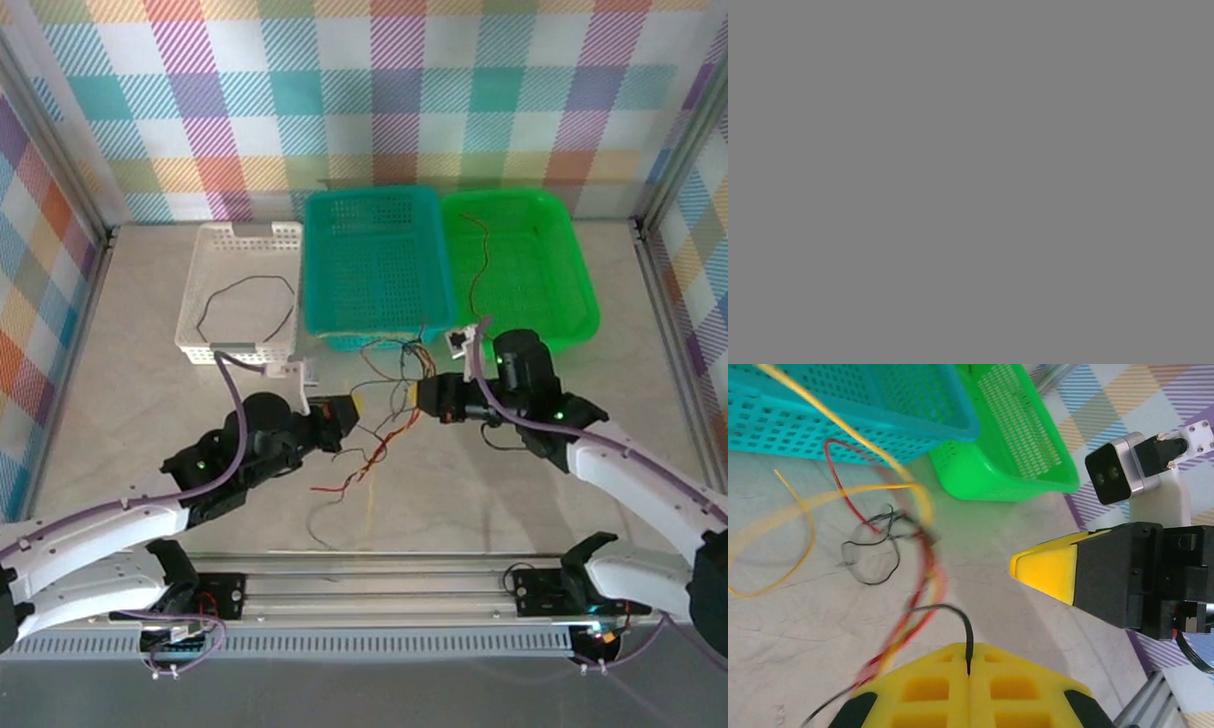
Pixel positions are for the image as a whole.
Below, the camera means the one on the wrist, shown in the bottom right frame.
The surface at [783, 413] lies at roughly 20.0 cm from the camera.
The camera is separated from the surface at [833, 569] by 25.8 cm.
The surface at [821, 484] lies at roughly 28.5 cm from the camera.
Measured from the camera, the surface at [885, 587] is 28.4 cm away.
Seen from the camera, the surface at [779, 505] lies at a depth of 25.1 cm.
